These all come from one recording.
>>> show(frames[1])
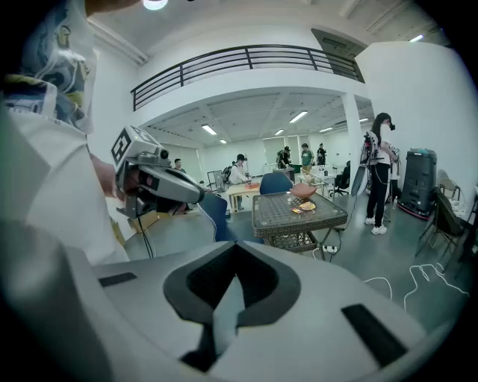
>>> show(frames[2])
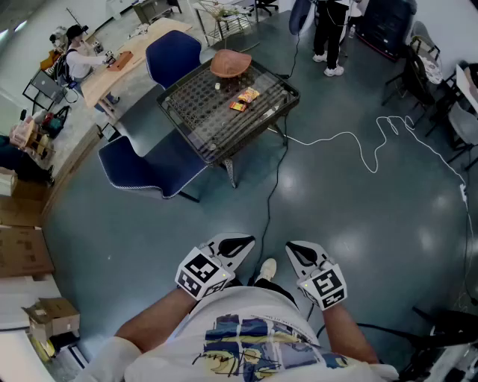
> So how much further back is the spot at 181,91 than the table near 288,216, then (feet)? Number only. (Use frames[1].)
3.4
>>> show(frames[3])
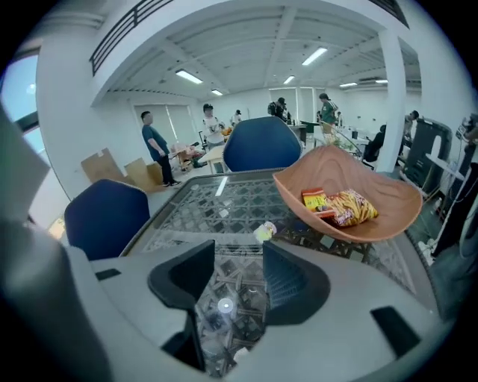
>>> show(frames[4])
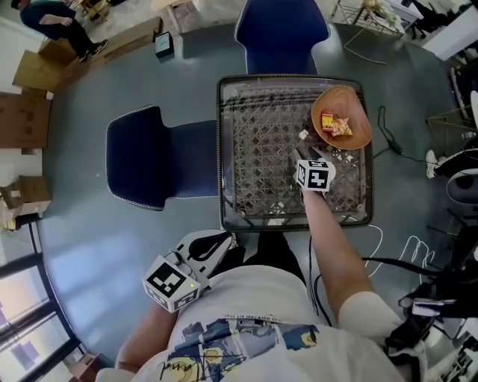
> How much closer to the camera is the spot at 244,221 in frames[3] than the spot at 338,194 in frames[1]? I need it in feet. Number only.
7.7
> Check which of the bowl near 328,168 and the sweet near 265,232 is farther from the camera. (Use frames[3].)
bowl
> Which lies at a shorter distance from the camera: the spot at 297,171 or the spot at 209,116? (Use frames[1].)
spot at 209,116
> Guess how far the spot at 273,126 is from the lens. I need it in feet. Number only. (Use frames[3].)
1.9
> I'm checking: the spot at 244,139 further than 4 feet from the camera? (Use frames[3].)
no
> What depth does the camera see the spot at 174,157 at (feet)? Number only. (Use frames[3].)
11.4
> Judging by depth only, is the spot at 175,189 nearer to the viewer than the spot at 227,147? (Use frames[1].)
yes
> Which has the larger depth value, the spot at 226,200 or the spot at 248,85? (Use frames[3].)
spot at 248,85
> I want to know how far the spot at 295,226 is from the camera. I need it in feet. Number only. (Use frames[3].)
0.6
